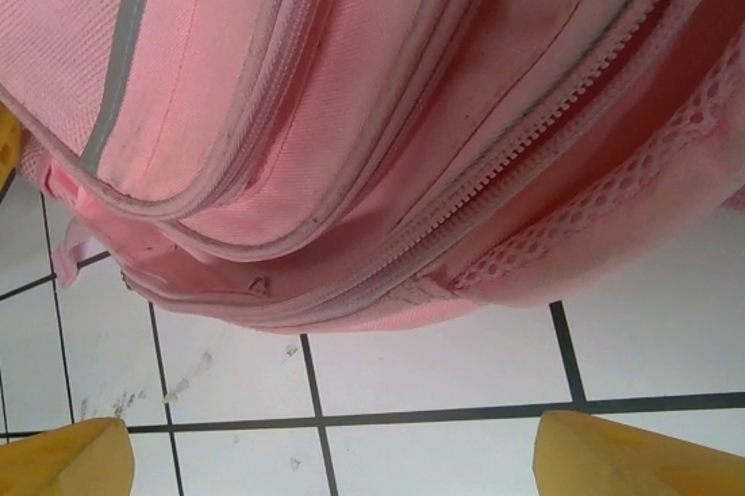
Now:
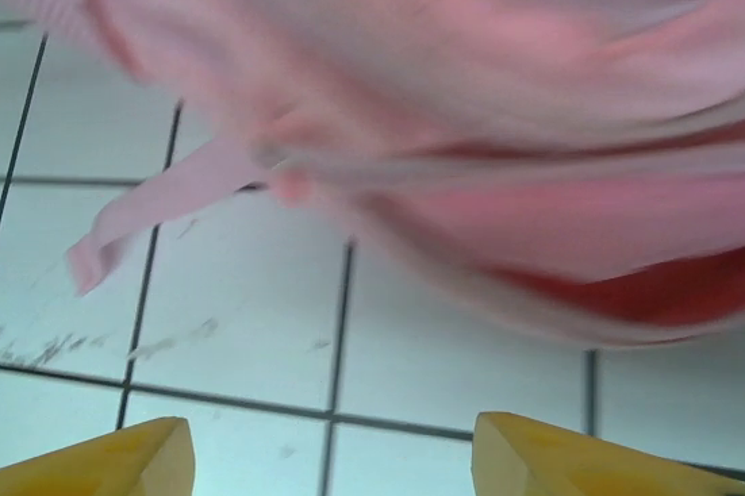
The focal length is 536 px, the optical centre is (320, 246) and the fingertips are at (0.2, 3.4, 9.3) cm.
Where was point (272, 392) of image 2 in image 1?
[268, 409]
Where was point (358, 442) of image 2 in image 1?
[349, 441]
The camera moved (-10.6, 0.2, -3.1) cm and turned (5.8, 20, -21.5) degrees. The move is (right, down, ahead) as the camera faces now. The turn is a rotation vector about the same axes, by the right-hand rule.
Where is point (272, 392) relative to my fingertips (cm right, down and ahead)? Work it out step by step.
Same point in image 1: (268, 409)
Lens distortion: small
Without the rotation = (268, 409) rotated by (-5.8, -20, 21.5) degrees = (-18, 420)
Shift in x = -18 - 272 = -290 px
Pixels from centre = -18 - 320 = -338 px
Depth = (focal length * move right - pixels from centre * move ahead) / shift = (536 * (-10.6) - (-338) * (-3.1)) / (-290) = (-5681.6 - 1047.8) / (-290) = -6729.4 / (-290) = 23.2 cm
Right of the camera = (x - centre x) * depth / focal length = (272 - 320) * 23.2 / 536 = -2.1 cm
Down from the camera = (y - centre y) * depth / focal length = (392 - 246) * 23.2 / 536 = 6.3 cm
Offset = (right, down, depth) - fingertips = (-2.1, 6.3, 23.2) - (0.2, 3.4, 9.3) = (-2.3, 2.9, 13.9) cm
Between the fingers? no
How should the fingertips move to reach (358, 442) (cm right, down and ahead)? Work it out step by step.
Same point in image 1: (349, 441)
Lens distortion: small
Without the rotation = (349, 441) rotated by (-5.8, -20, 21.5) degrees = (63, 480)
Shift in x = 63 - 358 = -295 px
Pixels from centre = 63 - 320 = -257 px
Depth = (focal length * move right - pixels from centre * move ahead) / shift = (536 * (-10.6) - (-257) * (-3.1)) / (-295) = (-5681.6 - 796.7) / (-295) = -6478.3 / (-295) = 22.0 cm
Right of the camera = (x - centre x) * depth / focal length = (358 - 320) * 22.0 / 536 = 1.6 cm
Down from the camera = (y - centre y) * depth / focal length = (442 - 246) * 22.0 / 536 = 8.0 cm
Offset = (right, down, depth) - fingertips = (1.6, 8.0, 22.0) - (0.2, 3.4, 9.3) = (1.4, 4.6, 12.7) cm
Between the fingers? no
